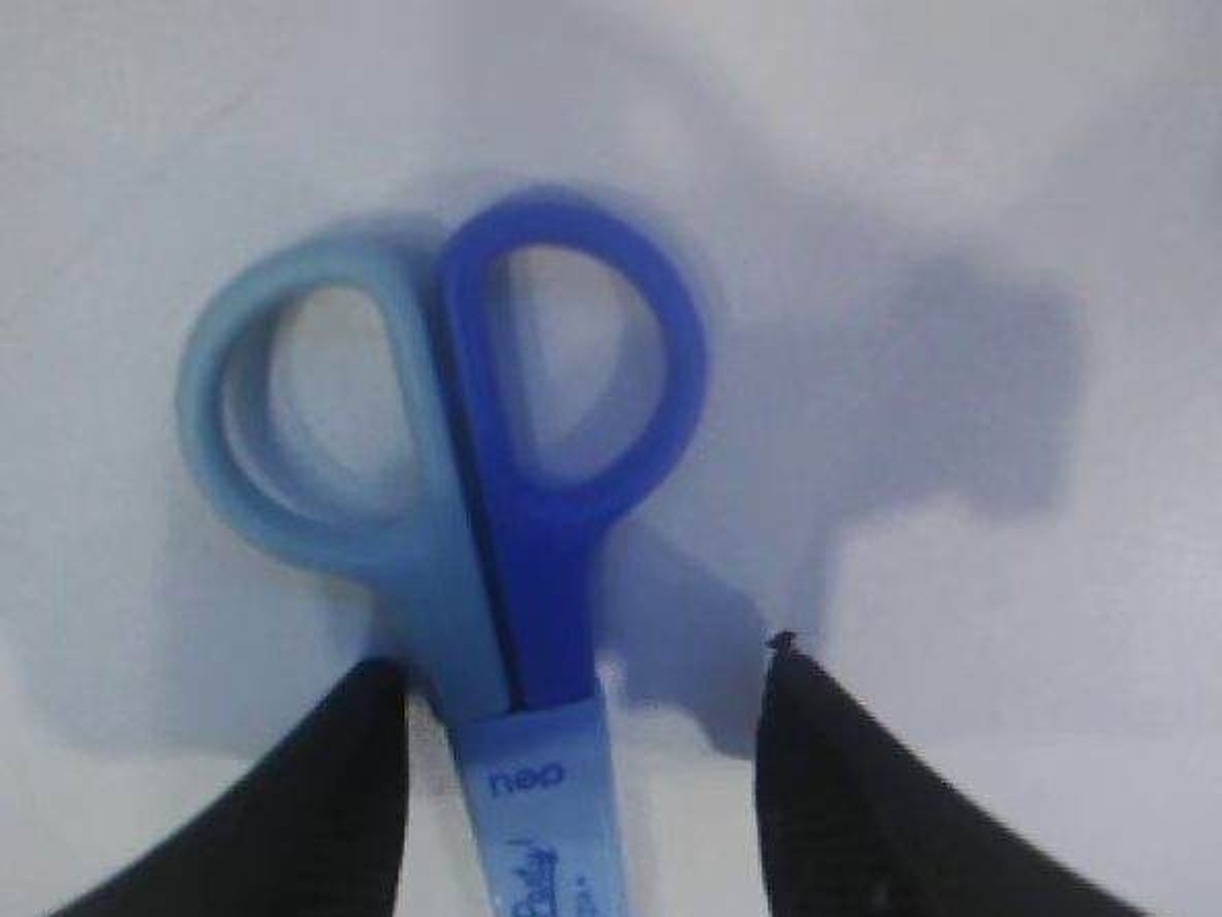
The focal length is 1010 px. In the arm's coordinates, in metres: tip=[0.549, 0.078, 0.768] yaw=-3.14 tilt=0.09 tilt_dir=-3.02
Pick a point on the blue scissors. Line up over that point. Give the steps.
Blue scissors: at (502, 560)
Going straight down, the gripper lands at: (581, 729)
Gap right in the image ≈ -0.010 m
Gap up in the image ≈ 0.024 m
Image right, in the arm's axes = (cos(yaw), sin(yaw)) = (cos(-3.14), sin(-3.14)) = (-1.000, -0.002)
Image up, in the arm's axes = (-sin(yaw), cos(yaw)) = (0.002, -1.000)
Move = gap right · image right + gap up · image up = -0.010 · (-1.000, -0.002) + 0.024 · (0.002, -1.000) = (0.010, -0.024) m
Target = tip + move = (0.549, 0.078) + (0.010, -0.024) = (0.559, 0.054) m
Distance to move = √(0.010² + (-0.024)²) = 0.026 m
Already lined up (within 0.02 m)? 0.026 ≥ 0.02, so no
